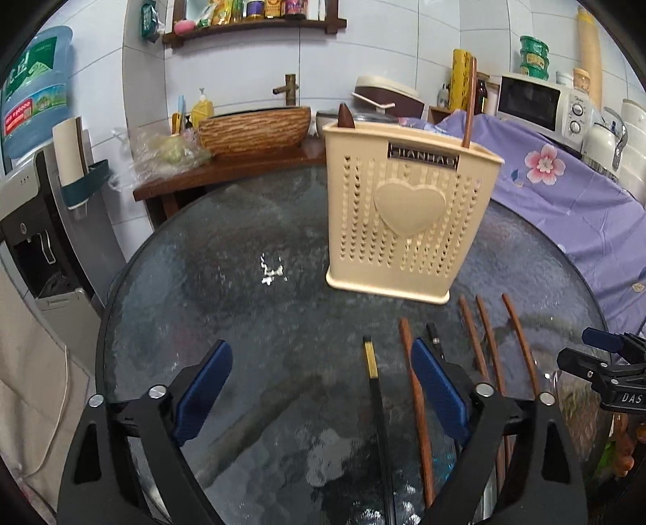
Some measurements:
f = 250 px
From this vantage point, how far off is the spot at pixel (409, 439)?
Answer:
13.8 centimeters.
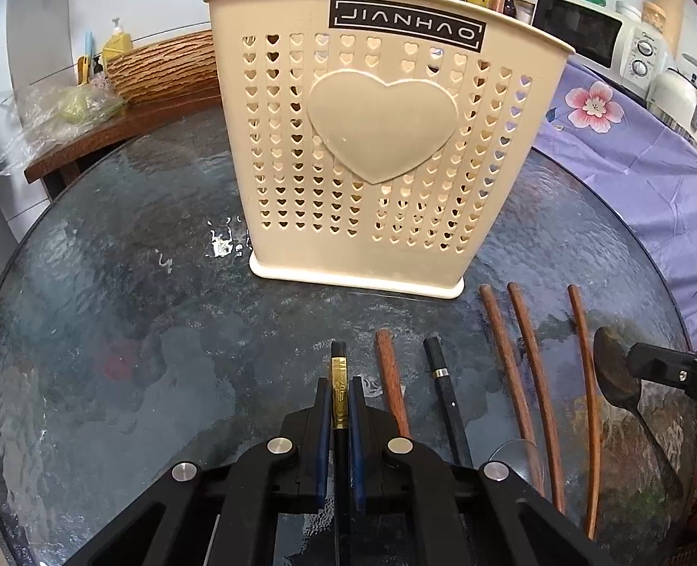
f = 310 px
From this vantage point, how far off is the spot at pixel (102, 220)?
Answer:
21.8 centimeters.
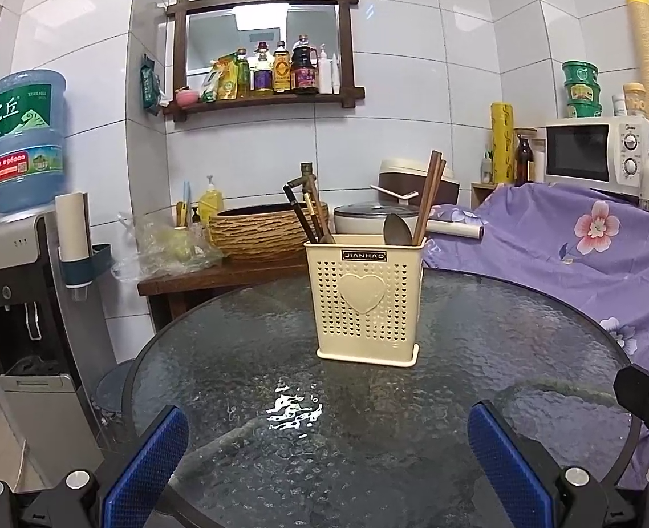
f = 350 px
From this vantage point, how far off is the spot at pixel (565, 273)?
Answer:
76.8 centimeters.
